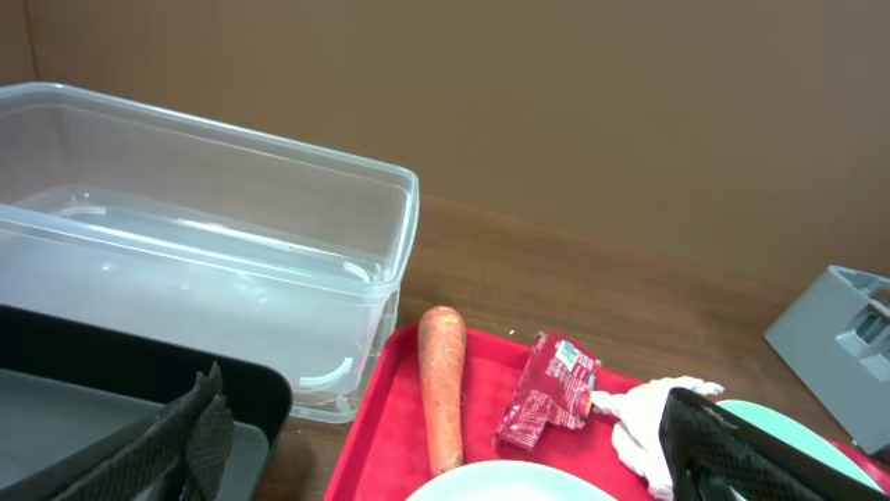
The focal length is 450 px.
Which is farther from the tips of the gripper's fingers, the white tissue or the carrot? the white tissue
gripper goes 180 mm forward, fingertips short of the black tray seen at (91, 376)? no
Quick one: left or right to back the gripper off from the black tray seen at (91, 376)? right
